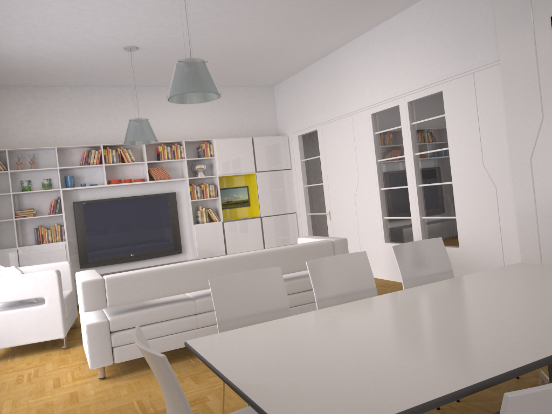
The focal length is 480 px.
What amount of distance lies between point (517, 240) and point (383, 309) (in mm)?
3028

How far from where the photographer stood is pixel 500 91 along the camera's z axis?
4.86 metres

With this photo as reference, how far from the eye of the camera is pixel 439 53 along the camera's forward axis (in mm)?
5530

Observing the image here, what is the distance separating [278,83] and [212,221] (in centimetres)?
294

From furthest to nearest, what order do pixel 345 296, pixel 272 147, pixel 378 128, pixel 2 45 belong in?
pixel 272 147, pixel 378 128, pixel 2 45, pixel 345 296

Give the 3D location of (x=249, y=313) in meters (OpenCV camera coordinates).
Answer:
(-0.16, 0.70, 2.86)

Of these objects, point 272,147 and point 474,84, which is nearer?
point 474,84

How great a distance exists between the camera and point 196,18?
217 inches

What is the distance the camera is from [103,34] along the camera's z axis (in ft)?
18.7

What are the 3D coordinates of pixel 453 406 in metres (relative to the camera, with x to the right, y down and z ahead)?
(1.07, 1.26, 2.87)

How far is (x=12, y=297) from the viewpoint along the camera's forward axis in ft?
16.0

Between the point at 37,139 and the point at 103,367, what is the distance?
4.87m

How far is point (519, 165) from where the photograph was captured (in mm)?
4570

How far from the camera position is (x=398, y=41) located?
612 centimetres

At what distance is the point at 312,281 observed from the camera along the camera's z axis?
10.0 ft

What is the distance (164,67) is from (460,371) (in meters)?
6.68

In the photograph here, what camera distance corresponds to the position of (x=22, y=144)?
24.6ft

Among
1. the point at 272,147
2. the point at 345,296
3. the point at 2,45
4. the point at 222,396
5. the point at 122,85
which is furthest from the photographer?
the point at 272,147

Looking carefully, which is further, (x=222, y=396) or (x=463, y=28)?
(x=463, y=28)

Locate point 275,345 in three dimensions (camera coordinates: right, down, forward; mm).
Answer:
(-4, 652, 2100)

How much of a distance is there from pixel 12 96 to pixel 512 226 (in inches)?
286

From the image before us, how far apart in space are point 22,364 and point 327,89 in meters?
5.62

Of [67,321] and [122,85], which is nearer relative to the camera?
[67,321]
